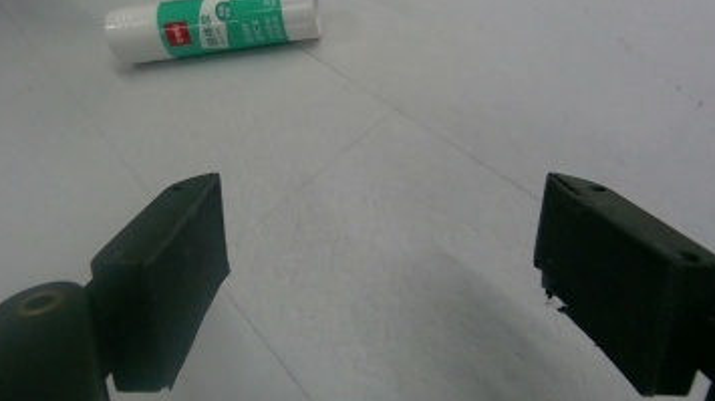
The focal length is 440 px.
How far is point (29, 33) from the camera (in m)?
0.25
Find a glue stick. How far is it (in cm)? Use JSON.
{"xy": [196, 27], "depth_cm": 19.3}
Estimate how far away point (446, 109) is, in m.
0.17
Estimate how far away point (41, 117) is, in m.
0.20
